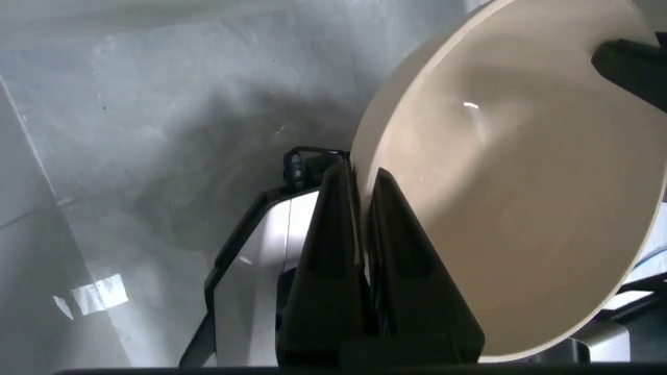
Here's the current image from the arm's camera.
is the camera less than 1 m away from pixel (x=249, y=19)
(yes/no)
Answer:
yes
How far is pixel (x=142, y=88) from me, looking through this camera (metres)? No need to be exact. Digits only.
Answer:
0.54
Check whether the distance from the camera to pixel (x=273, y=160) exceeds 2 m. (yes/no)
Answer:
no
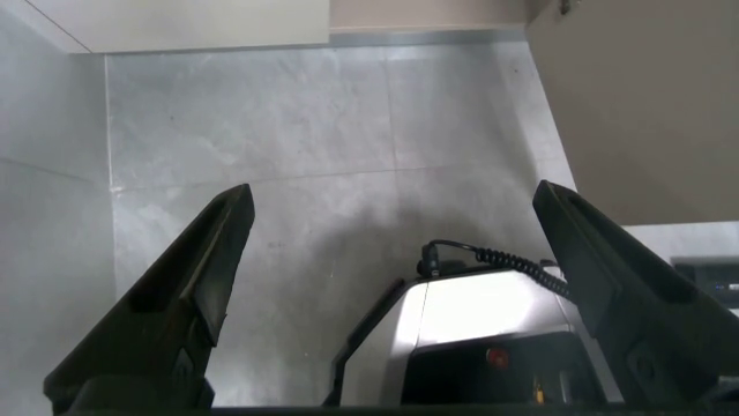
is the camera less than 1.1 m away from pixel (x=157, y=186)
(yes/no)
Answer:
yes
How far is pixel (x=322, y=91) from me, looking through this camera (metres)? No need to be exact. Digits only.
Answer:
0.77
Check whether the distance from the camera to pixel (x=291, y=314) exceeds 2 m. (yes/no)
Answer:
no
